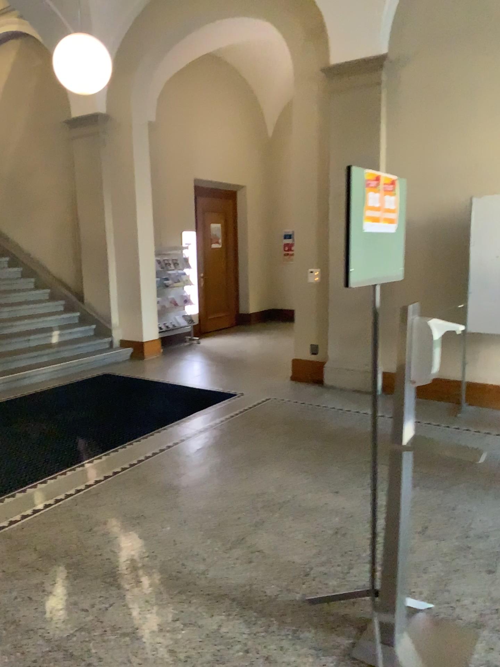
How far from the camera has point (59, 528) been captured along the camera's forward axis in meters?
3.07

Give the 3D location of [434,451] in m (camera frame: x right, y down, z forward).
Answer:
(1.31, 0.88, 3.88)

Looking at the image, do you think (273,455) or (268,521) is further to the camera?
(273,455)

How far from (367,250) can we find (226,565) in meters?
1.70

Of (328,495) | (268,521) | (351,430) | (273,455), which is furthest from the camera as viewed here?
(351,430)

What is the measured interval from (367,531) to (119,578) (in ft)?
4.26

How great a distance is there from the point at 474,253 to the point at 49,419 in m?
3.97

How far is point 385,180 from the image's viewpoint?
6.59 ft

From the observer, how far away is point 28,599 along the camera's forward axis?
8.08 feet

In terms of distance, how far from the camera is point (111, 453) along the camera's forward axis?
4.13m

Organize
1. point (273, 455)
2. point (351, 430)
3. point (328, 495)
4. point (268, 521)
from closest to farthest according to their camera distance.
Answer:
1. point (268, 521)
2. point (328, 495)
3. point (273, 455)
4. point (351, 430)

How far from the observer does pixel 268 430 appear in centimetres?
459

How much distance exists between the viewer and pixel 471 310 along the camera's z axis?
4863 millimetres

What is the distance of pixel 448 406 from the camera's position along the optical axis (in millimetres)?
4895

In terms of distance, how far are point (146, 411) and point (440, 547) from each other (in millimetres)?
2917

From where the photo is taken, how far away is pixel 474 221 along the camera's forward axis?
480 centimetres

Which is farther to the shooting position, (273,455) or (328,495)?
(273,455)

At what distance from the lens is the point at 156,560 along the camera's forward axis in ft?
9.01

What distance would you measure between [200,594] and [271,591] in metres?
0.32

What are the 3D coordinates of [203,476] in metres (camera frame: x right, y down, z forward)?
(-0.31, 1.02, 3.72)

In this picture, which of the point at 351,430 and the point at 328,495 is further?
the point at 351,430

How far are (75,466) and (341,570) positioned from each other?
2094 millimetres

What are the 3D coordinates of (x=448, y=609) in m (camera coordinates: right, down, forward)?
(0.85, 1.21, 2.35)
